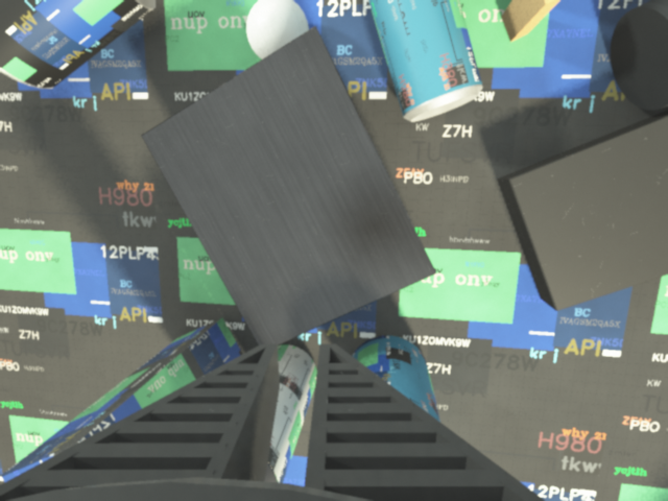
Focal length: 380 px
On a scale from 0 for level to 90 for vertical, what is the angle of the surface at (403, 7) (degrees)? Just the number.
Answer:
24
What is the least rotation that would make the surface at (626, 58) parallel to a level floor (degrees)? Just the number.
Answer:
90
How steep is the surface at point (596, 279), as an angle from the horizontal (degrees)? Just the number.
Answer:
0
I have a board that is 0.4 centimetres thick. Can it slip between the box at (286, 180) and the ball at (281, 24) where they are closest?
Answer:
Yes.
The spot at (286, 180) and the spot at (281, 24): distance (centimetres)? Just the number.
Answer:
10.2
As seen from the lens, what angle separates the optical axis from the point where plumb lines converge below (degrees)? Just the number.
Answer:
13
